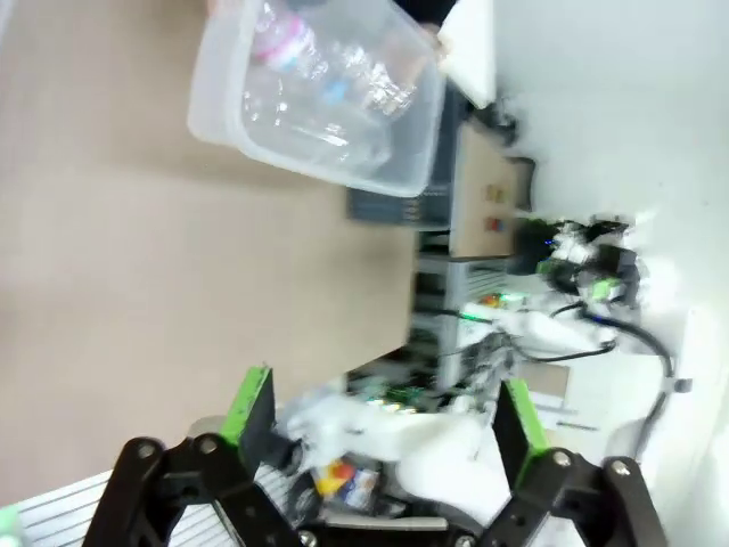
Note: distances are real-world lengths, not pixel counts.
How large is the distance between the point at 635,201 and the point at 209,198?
2718 millimetres

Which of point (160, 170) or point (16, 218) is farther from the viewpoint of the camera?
point (160, 170)

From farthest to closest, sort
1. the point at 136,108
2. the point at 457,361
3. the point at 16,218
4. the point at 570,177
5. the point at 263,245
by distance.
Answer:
the point at 570,177 > the point at 457,361 > the point at 263,245 > the point at 136,108 > the point at 16,218

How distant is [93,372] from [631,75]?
303.7cm

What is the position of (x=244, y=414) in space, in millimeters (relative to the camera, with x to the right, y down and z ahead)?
(-34, 38, 108)

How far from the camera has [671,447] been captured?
223.6 cm

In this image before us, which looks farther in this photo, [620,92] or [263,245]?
[620,92]

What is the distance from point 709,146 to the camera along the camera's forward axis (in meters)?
1.972

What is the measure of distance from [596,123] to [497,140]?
94.3 centimetres

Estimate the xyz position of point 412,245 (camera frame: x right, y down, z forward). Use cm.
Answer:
(11.6, -8.1, 98.3)

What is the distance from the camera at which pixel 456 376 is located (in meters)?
1.875

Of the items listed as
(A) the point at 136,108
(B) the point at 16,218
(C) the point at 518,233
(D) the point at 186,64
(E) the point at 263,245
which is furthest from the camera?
(C) the point at 518,233

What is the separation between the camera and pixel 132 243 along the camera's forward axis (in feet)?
1.343

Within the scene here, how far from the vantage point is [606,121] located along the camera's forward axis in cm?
232.5

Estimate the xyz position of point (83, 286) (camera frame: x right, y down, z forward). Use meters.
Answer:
(-0.294, 0.007, 0.364)

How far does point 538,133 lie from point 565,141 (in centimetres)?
20.2

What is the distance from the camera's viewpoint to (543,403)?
68.01 inches

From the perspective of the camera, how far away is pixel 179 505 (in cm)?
9.0

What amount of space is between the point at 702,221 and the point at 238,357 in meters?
2.898

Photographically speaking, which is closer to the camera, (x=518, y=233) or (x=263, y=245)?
(x=263, y=245)

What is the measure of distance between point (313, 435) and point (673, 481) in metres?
3.036

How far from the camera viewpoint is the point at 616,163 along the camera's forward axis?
7.651 ft

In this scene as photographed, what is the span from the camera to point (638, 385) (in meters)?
2.332
